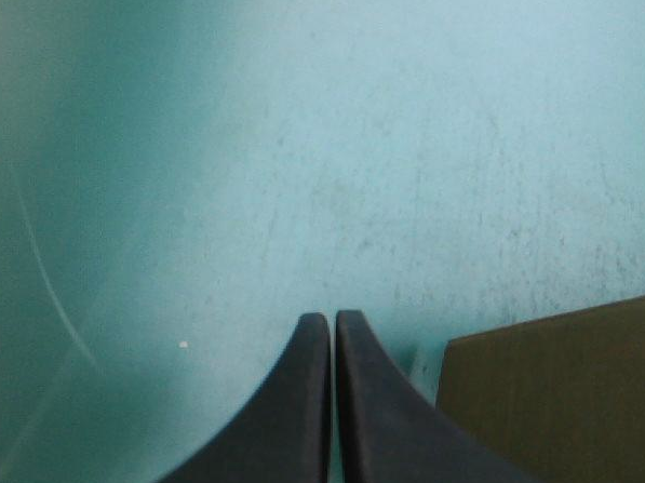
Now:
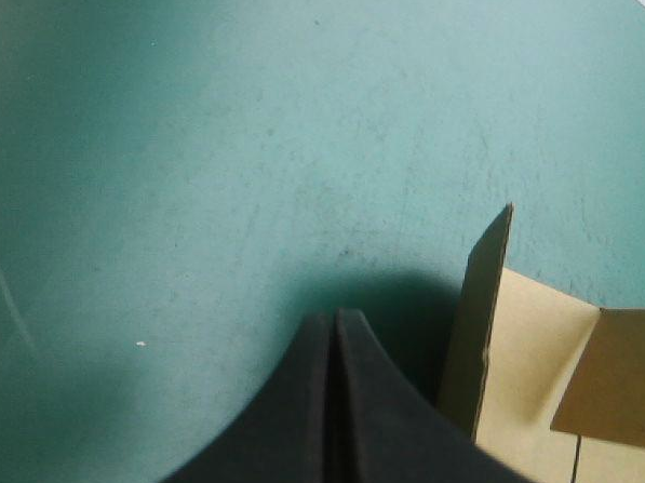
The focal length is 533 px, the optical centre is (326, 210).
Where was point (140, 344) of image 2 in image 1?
[183, 344]
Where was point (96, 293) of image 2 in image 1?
[140, 304]
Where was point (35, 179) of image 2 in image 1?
[76, 211]
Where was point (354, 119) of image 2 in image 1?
[360, 117]
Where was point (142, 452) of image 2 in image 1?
[195, 440]
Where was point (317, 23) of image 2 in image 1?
[313, 33]
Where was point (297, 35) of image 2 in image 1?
[296, 47]
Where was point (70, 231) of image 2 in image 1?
[111, 252]
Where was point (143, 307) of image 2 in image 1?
[182, 312]
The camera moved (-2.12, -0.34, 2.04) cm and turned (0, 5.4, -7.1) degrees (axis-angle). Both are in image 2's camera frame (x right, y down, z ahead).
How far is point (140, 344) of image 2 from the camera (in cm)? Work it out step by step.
Match in image 1: (183, 344)
Lens distortion: small
With the camera's turn undone = (183, 344) rotated by (0, -5.4, 7.1) degrees = (111, 326)
Shift in x = 111 - 140 = -29 px
Pixels from centre = 111 - 326 = -215 px
Depth = (focal length * move right - pixels from centre * move ahead) / shift = (533 * (-2.12) - (-215) * 2.04) / (-29) = (-1129.96 - (-438.6)) / (-29) = -691.36 / (-29) = 23.8 cm
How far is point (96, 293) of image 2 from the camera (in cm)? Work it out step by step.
Match in image 1: (140, 304)
Lens distortion: small
With the camera's turn undone = (140, 304) rotated by (0, -5.4, 7.1) degrees = (71, 280)
Shift in x = 71 - 96 = -25 px
Pixels from centre = 71 - 326 = -255 px
Depth = (focal length * move right - pixels from centre * move ahead) / shift = (533 * (-2.12) - (-255) * 2.04) / (-25) = (-1129.96 - (-520.2)) / (-25) = -609.76 / (-25) = 24.4 cm
